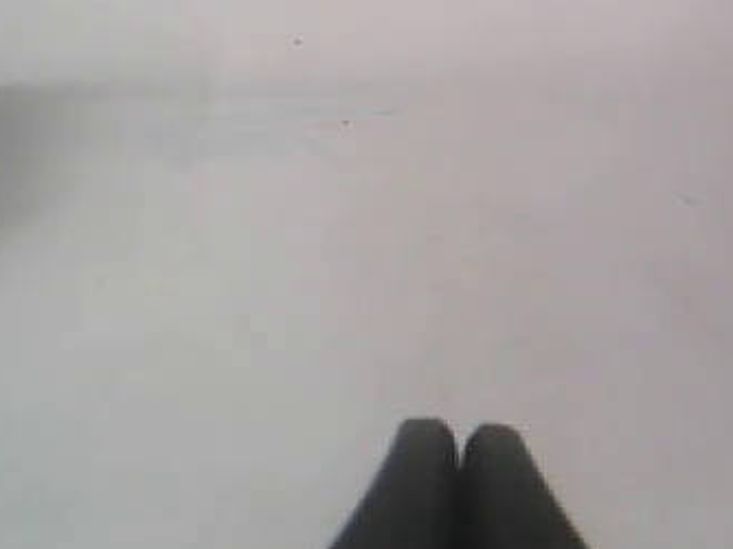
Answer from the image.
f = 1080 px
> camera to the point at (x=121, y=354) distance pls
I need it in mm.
Maybe 290 mm.
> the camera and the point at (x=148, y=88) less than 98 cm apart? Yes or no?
Yes
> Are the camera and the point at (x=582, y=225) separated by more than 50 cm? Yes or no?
No
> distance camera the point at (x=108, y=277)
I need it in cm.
It's 31.7 cm away.
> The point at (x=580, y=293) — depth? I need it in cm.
Roughly 29.4 cm.
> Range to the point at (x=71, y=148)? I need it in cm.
Around 37.9 cm.
